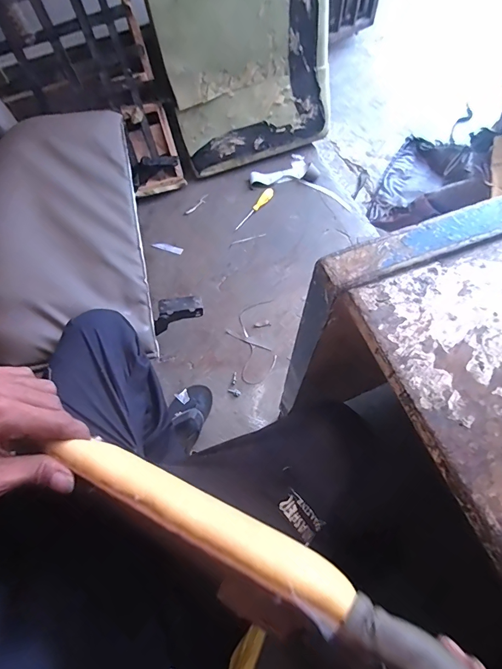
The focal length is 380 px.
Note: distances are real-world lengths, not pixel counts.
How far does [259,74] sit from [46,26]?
25.36 inches

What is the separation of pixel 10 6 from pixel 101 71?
24.9 centimetres

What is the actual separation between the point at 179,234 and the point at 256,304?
401 millimetres

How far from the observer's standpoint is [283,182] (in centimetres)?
143.9

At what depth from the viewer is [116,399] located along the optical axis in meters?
0.615

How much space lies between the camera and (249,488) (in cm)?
48.0

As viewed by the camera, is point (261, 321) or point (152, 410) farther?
point (261, 321)

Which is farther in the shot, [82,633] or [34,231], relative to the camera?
[34,231]

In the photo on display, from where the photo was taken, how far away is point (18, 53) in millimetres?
1058

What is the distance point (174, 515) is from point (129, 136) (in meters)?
1.362

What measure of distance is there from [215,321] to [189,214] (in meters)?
0.458

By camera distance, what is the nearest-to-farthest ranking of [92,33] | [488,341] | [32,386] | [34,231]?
[32,386], [488,341], [34,231], [92,33]

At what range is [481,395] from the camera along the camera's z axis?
379 millimetres

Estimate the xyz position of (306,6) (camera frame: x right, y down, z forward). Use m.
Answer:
(0.174, -1.040, 1.195)

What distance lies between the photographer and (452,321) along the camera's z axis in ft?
1.356

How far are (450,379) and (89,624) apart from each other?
430 millimetres

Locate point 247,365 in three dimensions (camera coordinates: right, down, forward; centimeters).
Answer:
(-0.9, 9.6, 114.5)

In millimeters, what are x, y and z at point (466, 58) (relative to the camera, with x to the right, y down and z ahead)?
(1134, -1457, 1990)

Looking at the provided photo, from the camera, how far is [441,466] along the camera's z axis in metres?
0.364

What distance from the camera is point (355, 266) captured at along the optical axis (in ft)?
1.433

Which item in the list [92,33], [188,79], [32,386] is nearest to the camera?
[32,386]

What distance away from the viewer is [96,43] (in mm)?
1108

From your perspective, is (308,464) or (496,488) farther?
(308,464)
